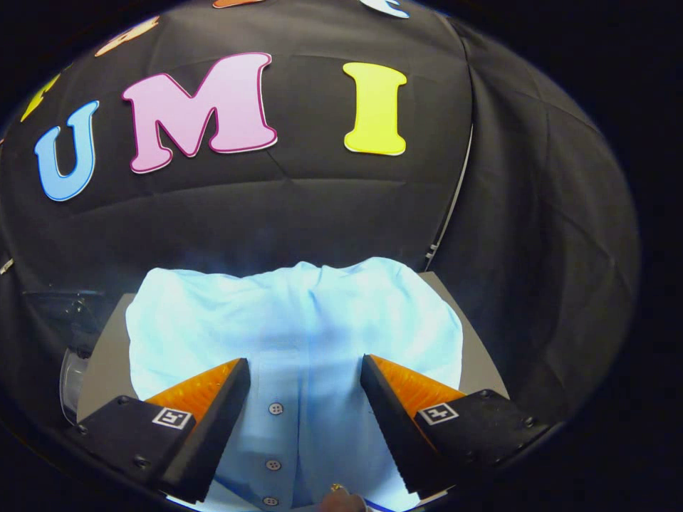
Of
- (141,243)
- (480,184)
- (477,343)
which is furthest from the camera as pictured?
(480,184)

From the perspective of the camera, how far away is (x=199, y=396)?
7.7 cm

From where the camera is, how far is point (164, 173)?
1.246 ft

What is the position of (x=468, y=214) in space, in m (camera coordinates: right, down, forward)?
(0.400, -0.148, 0.639)

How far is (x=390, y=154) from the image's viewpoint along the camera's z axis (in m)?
0.519

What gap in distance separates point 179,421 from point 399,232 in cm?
68.5

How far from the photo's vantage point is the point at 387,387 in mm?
101

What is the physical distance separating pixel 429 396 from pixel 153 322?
210 millimetres

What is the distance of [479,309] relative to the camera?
64.2 centimetres

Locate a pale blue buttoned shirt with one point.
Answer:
(300, 320)

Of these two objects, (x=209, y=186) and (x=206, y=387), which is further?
(x=209, y=186)

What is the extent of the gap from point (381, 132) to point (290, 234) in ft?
1.224

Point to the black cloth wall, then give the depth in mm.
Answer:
[285,213], 540 mm

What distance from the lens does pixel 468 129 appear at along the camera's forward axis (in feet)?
1.704

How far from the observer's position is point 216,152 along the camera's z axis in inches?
15.75

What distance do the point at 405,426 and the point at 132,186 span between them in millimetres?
651

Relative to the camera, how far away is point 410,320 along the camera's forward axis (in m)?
0.173

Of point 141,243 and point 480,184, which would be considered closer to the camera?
point 141,243

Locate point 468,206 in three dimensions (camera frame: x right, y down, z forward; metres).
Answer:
(0.400, -0.177, 0.633)
